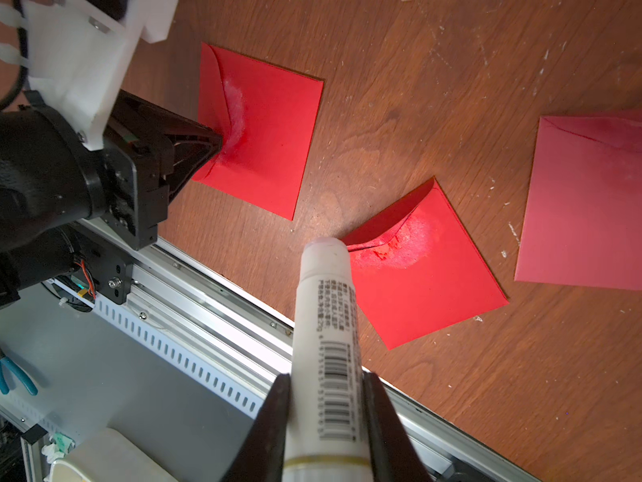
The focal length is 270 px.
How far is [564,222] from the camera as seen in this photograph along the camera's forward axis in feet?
0.58

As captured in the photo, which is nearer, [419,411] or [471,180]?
[471,180]

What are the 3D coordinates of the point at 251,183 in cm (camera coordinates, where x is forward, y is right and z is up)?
(24.5, -6.2, 4.9)

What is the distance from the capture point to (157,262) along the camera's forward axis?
31.8cm

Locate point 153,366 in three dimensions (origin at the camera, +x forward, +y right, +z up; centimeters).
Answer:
(37.3, -22.4, -15.6)

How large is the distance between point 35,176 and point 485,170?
0.26 meters

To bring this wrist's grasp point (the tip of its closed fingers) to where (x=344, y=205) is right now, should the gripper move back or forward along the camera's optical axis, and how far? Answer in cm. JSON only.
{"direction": "forward", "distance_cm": 12.8}

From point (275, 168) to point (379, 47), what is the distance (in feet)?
0.38

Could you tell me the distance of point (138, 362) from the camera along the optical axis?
382 millimetres

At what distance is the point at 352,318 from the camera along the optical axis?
0.09 m

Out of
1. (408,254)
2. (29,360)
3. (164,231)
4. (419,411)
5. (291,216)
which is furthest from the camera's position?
(29,360)

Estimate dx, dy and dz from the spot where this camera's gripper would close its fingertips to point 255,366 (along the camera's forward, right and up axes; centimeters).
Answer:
(21.8, -7.9, -8.3)

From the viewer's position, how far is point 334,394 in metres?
0.07

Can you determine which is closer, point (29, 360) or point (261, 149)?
point (261, 149)

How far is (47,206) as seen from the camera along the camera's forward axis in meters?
0.15

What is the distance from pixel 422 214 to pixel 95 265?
14.54 inches

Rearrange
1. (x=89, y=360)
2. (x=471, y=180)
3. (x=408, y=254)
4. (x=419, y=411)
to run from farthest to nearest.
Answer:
(x=89, y=360)
(x=419, y=411)
(x=408, y=254)
(x=471, y=180)

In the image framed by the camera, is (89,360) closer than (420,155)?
No

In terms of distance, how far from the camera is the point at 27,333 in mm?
455

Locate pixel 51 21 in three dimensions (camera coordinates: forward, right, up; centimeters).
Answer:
(13.0, -12.6, 9.6)

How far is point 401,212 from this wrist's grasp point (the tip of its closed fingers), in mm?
133

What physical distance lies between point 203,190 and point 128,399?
0.35 m

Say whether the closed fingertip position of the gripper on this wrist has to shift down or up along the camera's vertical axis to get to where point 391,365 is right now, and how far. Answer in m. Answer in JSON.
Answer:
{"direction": "down", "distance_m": 0.061}

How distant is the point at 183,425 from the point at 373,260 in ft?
1.20

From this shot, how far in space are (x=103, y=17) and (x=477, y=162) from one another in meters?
0.22

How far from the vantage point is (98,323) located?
386 mm

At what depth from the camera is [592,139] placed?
0.16m
